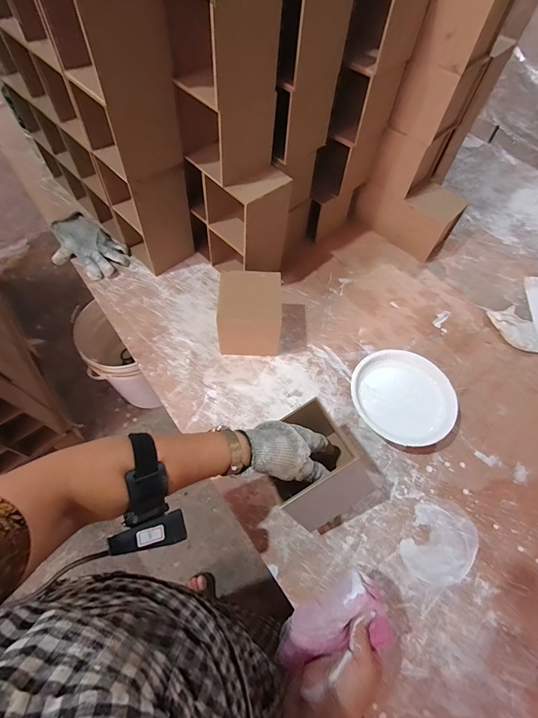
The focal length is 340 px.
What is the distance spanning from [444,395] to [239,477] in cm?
36.5

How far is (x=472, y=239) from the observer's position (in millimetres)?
861

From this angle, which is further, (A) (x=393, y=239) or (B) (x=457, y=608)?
(A) (x=393, y=239)

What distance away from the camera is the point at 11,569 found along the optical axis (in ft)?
0.757

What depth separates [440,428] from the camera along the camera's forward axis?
21.95 inches

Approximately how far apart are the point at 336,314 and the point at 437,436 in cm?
30.8

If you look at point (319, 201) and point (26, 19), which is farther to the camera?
point (319, 201)

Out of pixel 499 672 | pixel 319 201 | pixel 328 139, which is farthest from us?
pixel 319 201

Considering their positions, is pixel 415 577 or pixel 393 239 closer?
pixel 415 577

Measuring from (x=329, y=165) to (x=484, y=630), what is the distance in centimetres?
80.6

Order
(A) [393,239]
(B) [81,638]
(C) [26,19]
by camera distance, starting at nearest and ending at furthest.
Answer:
(B) [81,638], (C) [26,19], (A) [393,239]

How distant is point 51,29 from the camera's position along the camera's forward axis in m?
0.447

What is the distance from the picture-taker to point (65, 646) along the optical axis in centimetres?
19.6

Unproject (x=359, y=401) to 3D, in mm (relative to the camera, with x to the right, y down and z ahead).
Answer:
(148, 70, 565)

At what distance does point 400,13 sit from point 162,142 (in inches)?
15.73

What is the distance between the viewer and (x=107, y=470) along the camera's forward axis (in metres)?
0.306

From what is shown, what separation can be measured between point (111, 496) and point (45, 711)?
0.152 m

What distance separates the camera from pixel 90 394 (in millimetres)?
1368

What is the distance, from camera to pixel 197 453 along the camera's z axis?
1.184 ft

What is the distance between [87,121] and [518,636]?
0.975m

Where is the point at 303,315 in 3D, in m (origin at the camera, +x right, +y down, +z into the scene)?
(0.071, -0.090, 0.712)

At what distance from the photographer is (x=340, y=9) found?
1.542 ft

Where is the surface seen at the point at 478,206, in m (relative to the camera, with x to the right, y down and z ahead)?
(0.565, -0.412, 0.926)
